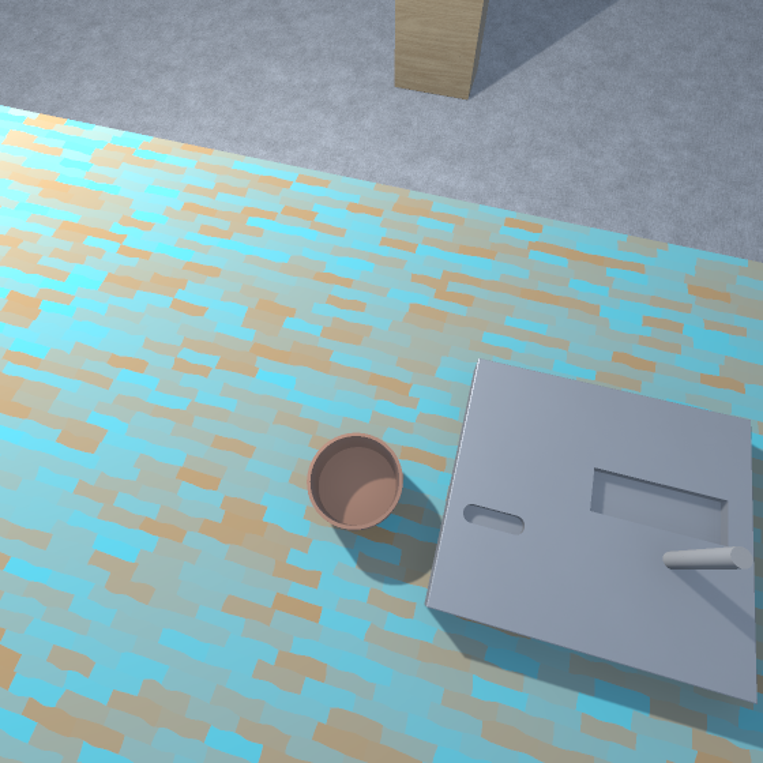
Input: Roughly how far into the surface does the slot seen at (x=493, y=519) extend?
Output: 0.005 m
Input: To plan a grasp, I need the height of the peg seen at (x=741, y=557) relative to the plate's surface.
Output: 0.056 m
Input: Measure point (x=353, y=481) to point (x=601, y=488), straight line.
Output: 0.149 m
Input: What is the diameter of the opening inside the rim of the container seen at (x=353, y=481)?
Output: 0.052 m
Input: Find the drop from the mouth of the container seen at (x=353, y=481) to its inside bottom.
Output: 0.019 m
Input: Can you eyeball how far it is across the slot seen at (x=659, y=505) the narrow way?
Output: 0.026 m
